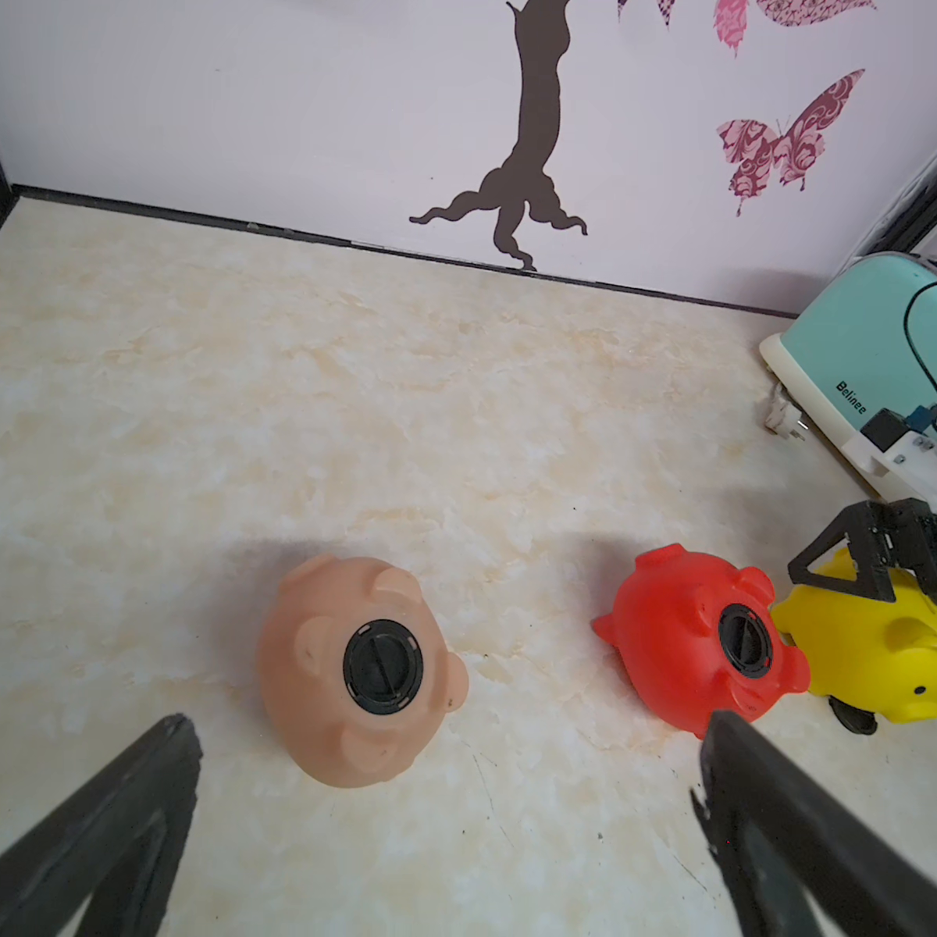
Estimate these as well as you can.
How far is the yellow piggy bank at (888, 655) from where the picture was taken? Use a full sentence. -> Seen from the camera, the yellow piggy bank at (888, 655) lies at a depth of 0.376 m.
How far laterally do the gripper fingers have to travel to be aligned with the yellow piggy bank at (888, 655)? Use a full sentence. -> Lining my fingers up with the yellow piggy bank at (888, 655) takes a sideways move of 0.320 m to the right.
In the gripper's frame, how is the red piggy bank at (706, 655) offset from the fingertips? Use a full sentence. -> In the end effector's own frame, reaching the red piggy bank at (706, 655) takes a move of 0.166 m to the right, 0.169 m down and 0.177 m forward.
